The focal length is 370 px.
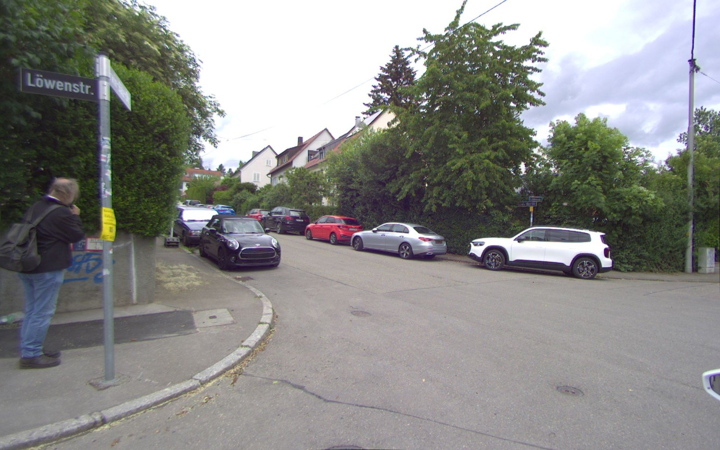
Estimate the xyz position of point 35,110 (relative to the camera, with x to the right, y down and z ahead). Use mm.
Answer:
(-4531, -1559, 5114)

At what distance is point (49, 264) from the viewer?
3600 millimetres

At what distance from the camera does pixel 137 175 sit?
19.0 feet

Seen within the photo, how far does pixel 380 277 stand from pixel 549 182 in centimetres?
1023

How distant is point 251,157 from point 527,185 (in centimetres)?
5781

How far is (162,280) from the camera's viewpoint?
779 cm

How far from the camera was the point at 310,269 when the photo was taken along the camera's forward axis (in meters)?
10.7

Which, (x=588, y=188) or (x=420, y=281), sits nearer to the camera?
(x=420, y=281)

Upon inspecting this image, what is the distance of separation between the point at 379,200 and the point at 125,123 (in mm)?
16637

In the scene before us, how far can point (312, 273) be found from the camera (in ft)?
32.9

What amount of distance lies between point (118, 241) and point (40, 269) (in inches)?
91.7

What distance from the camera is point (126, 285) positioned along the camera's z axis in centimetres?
583

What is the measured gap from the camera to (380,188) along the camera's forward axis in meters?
20.3

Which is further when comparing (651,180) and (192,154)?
(651,180)

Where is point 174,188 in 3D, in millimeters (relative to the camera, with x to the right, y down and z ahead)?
(-3855, -775, 7577)

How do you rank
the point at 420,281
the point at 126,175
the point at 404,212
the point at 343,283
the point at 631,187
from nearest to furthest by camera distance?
the point at 126,175 → the point at 343,283 → the point at 420,281 → the point at 631,187 → the point at 404,212

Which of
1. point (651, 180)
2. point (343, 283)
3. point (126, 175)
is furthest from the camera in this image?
point (651, 180)

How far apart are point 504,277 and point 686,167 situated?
481 inches

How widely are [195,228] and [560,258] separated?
43.4 ft

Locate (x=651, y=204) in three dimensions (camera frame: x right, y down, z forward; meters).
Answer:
(11.19, -0.84, 14.29)

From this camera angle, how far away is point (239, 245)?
1015 cm

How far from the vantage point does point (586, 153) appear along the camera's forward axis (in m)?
15.0

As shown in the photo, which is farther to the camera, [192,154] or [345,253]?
[345,253]
